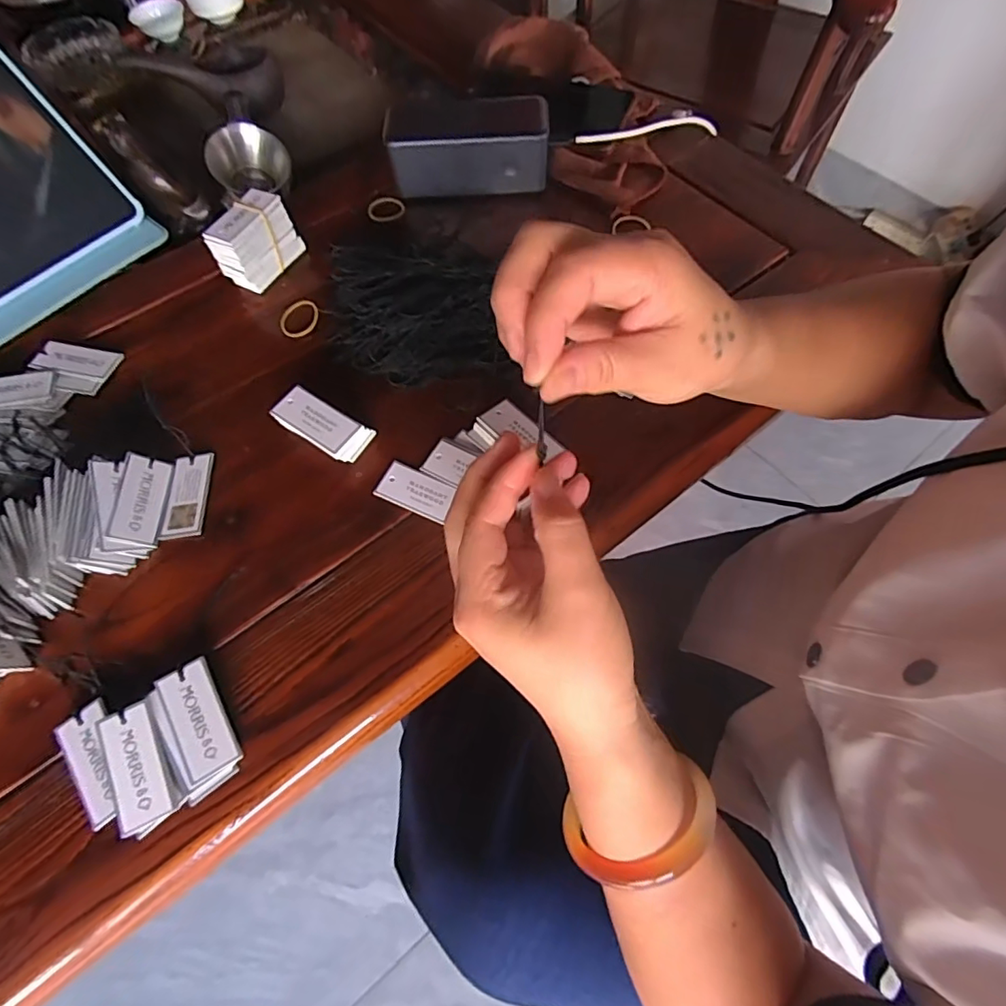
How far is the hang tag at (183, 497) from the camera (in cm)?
34.3
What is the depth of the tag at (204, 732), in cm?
27.9
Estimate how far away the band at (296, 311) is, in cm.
40.2
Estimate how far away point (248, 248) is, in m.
0.394
